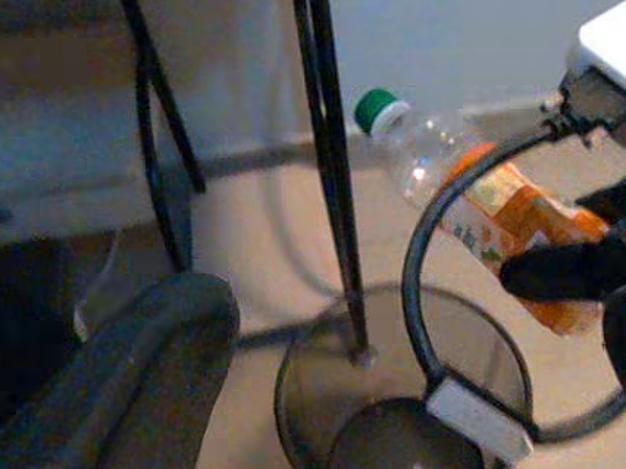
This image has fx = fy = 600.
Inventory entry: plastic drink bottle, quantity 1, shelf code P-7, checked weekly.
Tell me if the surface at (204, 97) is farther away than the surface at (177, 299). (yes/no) yes
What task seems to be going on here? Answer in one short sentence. The gripper seems to be picking up or moving a plastic bottle.
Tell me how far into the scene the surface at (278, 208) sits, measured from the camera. 96.7 cm
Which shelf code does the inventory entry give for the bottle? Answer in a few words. Shelf code P-7.
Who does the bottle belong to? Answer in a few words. Can't tell from the photo.
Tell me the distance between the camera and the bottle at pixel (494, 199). 27.7 cm
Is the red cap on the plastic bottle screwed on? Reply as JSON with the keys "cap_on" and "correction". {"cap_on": true, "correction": "The cap is green, not red."}
